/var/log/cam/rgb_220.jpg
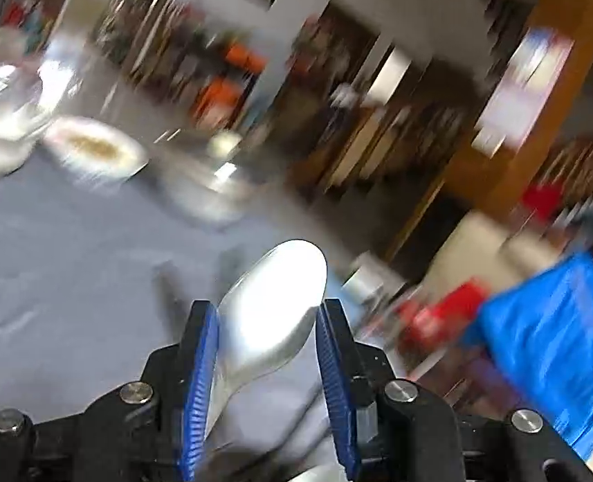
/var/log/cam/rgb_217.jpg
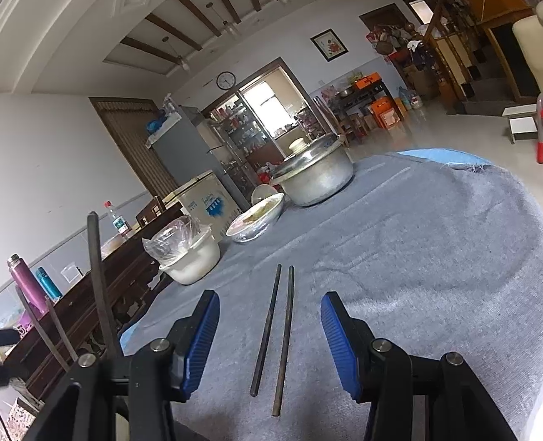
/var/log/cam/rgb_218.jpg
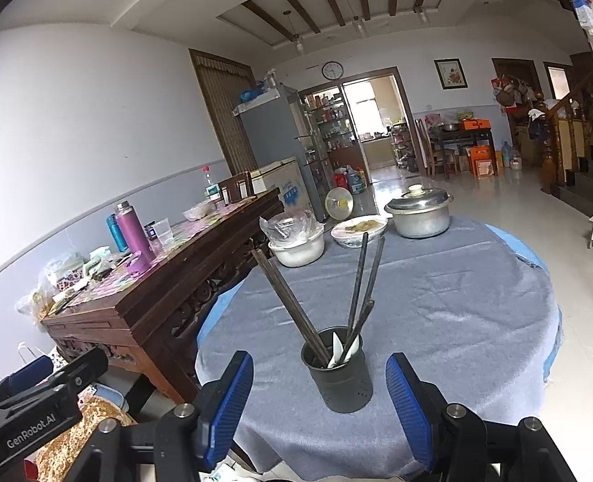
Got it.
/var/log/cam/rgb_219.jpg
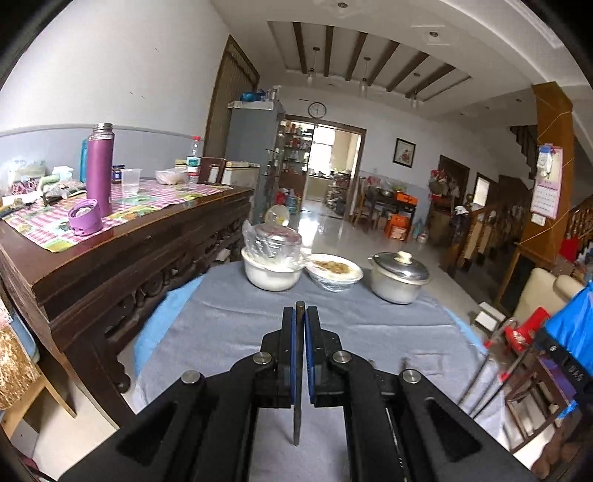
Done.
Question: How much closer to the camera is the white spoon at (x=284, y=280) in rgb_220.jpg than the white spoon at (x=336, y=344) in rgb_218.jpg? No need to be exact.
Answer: 19 cm

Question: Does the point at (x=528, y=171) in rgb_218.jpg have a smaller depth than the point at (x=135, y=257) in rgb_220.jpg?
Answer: no

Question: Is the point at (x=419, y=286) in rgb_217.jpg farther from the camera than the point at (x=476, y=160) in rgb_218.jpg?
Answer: no

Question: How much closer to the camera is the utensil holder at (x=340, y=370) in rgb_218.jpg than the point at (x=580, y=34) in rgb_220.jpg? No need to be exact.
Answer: 153 cm

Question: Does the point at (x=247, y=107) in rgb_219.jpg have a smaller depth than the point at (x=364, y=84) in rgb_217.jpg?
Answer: yes

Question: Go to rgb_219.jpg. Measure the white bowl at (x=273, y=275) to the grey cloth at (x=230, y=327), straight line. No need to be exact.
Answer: about 18 cm

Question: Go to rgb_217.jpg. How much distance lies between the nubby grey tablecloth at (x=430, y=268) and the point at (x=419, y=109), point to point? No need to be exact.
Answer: about 442 cm

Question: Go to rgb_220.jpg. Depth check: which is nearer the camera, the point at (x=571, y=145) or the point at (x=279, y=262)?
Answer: the point at (x=279, y=262)

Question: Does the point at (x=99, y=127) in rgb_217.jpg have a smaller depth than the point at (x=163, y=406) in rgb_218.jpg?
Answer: no

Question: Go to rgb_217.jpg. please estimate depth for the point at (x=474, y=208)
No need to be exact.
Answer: about 23 cm

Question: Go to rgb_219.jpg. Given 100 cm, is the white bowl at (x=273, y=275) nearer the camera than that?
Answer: yes

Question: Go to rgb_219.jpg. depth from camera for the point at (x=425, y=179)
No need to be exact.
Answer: about 434 cm

